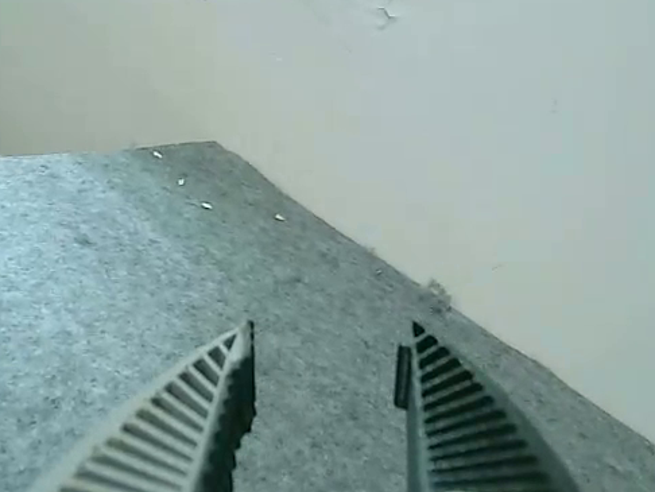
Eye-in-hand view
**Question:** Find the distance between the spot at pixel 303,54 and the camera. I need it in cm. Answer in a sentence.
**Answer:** From the viewpoint of this photo, the spot at pixel 303,54 is 63.2 centimetres away.

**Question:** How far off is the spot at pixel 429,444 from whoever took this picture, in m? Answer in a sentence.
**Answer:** The spot at pixel 429,444 lies at roughly 0.095 metres from the camera.

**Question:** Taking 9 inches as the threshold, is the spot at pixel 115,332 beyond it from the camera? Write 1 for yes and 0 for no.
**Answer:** 1

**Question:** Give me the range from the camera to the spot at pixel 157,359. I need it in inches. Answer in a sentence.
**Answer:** The depth of the spot at pixel 157,359 is 14.5 inches.

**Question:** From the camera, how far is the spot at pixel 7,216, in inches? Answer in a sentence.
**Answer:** The camera sees the spot at pixel 7,216 at a depth of 16.6 inches.

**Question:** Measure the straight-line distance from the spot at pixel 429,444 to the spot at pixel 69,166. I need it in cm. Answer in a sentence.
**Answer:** The vector from the spot at pixel 429,444 to the spot at pixel 69,166 has a length of 48.2 centimetres.

